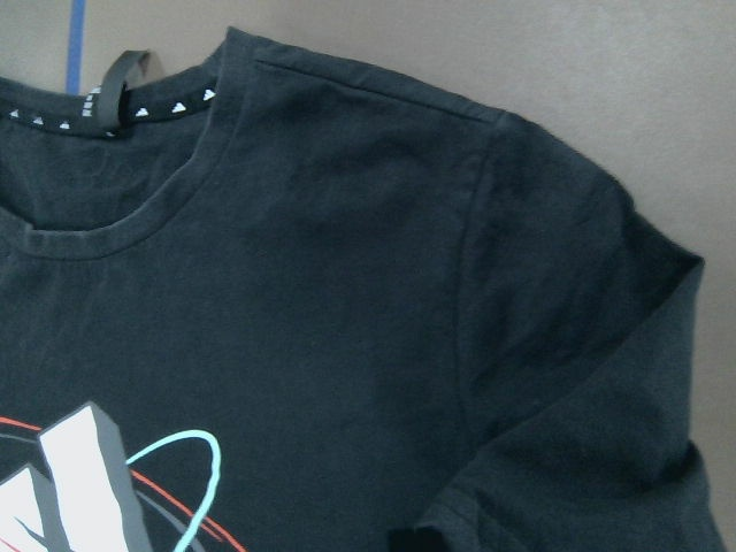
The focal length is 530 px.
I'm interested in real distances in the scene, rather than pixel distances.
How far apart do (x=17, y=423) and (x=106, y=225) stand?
12.0 centimetres

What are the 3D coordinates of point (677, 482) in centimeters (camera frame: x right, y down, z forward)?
(11.6, 7.8, 19.9)

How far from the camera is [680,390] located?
0.674 feet

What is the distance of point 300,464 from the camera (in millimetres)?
243

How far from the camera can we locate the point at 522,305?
0.712 feet

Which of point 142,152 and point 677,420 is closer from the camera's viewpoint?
point 677,420

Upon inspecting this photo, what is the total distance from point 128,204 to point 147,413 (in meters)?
0.112

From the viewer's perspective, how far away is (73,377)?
0.285 metres

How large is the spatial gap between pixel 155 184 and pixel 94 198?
0.122 ft

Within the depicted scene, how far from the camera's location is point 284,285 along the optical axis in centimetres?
25.8

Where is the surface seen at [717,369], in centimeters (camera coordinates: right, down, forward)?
(13.6, 3.7, 20.7)

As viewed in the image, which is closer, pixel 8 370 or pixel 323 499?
pixel 323 499

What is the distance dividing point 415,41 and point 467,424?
18.1 centimetres

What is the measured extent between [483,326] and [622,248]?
66 mm

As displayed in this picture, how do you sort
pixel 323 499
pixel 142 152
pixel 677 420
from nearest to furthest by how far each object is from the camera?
1. pixel 677 420
2. pixel 323 499
3. pixel 142 152

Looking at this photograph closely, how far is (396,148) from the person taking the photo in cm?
25.1

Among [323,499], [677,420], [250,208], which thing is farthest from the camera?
[250,208]

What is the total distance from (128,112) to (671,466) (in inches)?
12.03

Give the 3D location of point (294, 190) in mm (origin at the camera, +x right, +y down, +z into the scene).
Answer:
(-37, -42, 263)

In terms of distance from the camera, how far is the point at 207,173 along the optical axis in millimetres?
274

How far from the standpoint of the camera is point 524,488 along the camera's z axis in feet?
0.659

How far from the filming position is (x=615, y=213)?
0.222 metres

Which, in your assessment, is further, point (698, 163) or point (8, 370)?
point (8, 370)
